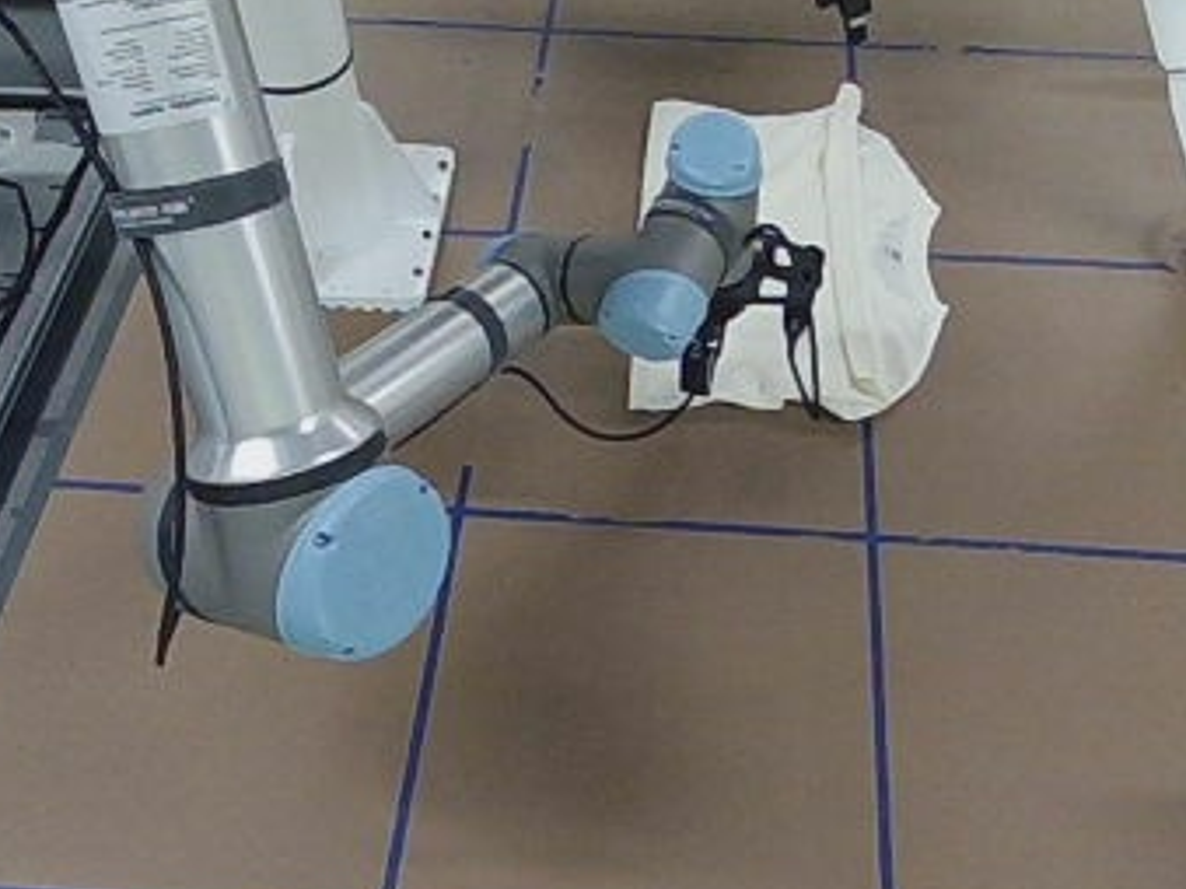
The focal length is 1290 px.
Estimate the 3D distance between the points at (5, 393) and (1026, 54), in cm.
179.9
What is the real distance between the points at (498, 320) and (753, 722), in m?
0.404
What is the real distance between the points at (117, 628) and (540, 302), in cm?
47.8
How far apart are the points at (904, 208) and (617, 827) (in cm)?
83.3
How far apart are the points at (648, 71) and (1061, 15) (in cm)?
56.8
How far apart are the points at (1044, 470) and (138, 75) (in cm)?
93.7
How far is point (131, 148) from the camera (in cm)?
64.4
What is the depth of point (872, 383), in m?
1.322
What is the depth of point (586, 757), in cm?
110.1
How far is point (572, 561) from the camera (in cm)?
121.5
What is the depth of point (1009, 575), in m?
1.210
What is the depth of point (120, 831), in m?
1.062
